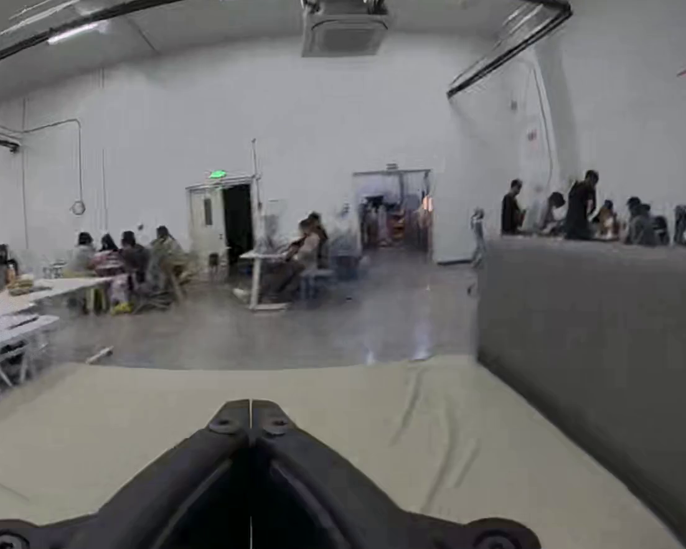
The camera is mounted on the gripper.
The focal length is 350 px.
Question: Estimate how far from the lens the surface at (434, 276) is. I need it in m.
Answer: Looks like 6.53m.

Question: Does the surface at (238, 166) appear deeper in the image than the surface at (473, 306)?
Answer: yes

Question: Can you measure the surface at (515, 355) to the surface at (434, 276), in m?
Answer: Roughly 5.44m.

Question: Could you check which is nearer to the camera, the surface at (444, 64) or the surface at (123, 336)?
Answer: It's the surface at (123, 336).

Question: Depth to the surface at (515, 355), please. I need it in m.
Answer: Somewhere near 1.19m.

